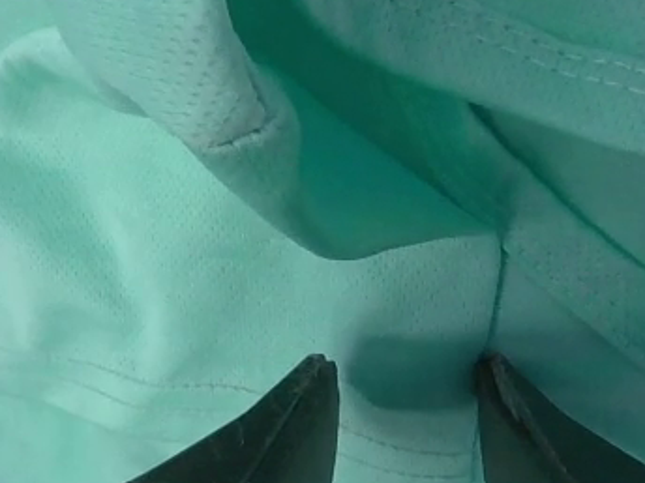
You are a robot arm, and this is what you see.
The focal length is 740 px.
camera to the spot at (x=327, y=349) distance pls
Depth: 150 millimetres.

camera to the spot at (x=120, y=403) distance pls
Depth: 182 millimetres.

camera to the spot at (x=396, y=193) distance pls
Depth: 124 millimetres.

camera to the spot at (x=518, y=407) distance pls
Depth: 108 millimetres.

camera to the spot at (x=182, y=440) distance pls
Depth: 181 millimetres.

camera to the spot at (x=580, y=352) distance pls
Depth: 130 millimetres.

